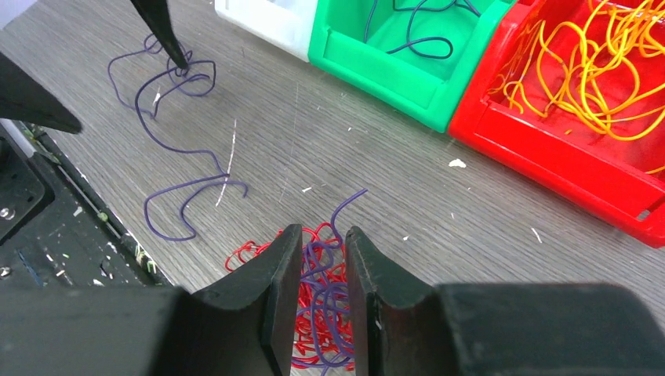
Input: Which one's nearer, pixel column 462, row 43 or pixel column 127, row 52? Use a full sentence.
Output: Pixel column 462, row 43 and pixel column 127, row 52 differ in depth, and the closer of them is pixel column 462, row 43.
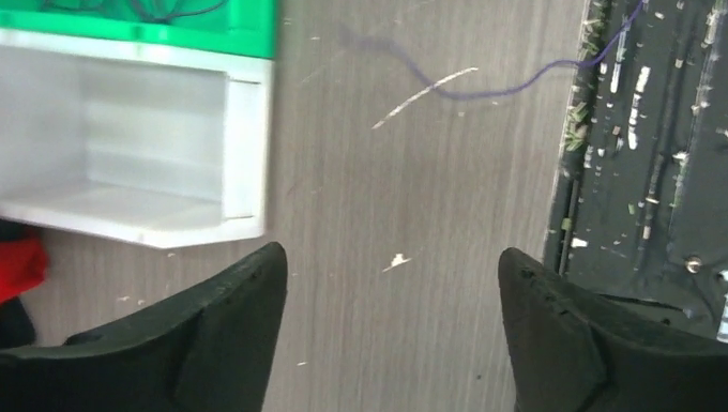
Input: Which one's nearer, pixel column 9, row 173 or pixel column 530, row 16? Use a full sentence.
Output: Pixel column 9, row 173 and pixel column 530, row 16 differ in depth, and the closer of them is pixel column 530, row 16.
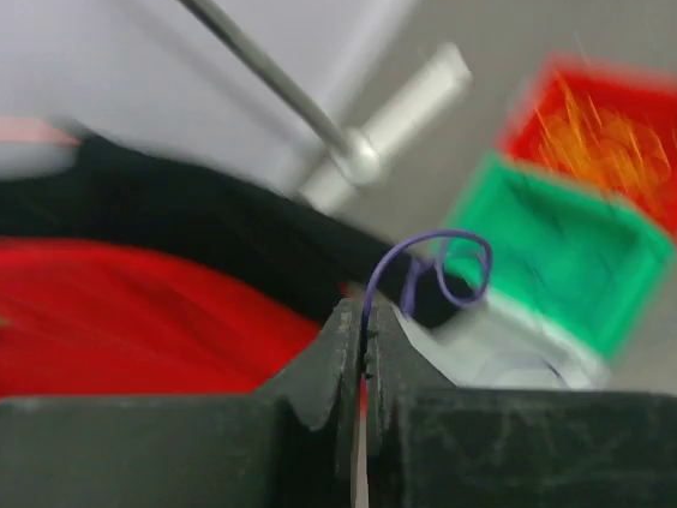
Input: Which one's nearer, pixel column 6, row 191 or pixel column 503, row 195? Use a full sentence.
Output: Pixel column 6, row 191 and pixel column 503, row 195 differ in depth, and the closer of them is pixel column 6, row 191.
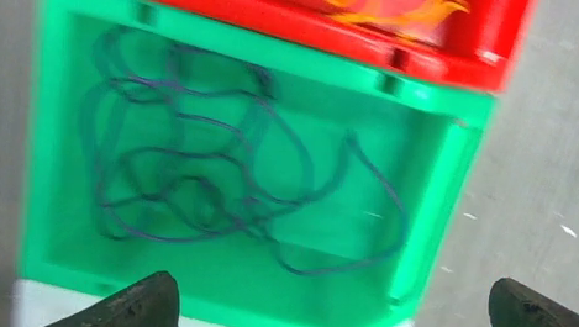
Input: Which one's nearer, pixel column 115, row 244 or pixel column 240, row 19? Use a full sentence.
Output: Pixel column 115, row 244 and pixel column 240, row 19 differ in depth, and the closer of them is pixel column 240, row 19.
